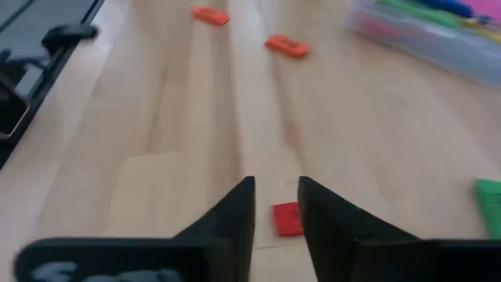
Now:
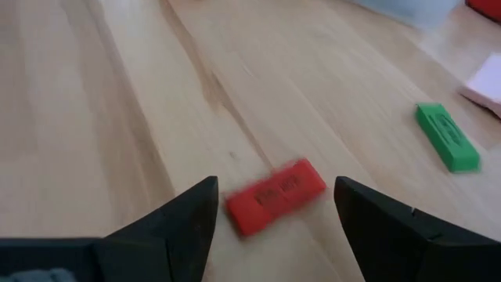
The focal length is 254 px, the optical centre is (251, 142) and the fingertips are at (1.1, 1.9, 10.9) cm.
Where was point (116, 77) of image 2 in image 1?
[230, 115]
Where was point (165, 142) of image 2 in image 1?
[248, 164]
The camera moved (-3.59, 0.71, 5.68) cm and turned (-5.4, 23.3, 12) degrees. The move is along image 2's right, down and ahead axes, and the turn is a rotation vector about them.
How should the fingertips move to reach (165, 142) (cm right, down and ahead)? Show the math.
Match in image 1: (248, 164)
Lens distortion: small
Corrected for the turn = (248, 164) rotated by (5.4, -23.3, -12) degrees = (142, 152)
Disparity in x = 142 - 165 = -23 px
Pixels from centre = 142 - 251 = -109 px
Depth = (focal length * move right - pixels from centre * move ahead) / disparity = (254 * (-3.59) - (-109) * 5.68) / (-23) = (-911.86 - (-619.12)) / (-23) = -292.74 / (-23) = 12.7 cm
Right of the camera = (x - centre x) * depth / focal length = (165 - 251) * 12.7 / 254 = -4.3 cm
Down from the camera = (y - centre y) * depth / focal length = (142 - 142) * 12.7 / 254 = 0.0 cm
From the fingertips = (right, down, depth) - fingertips = (-4.3, 0.0, 12.7) - (1.1, 1.9, 10.9) = (-5.4, -1.9, 1.8) cm
Between the fingers? no
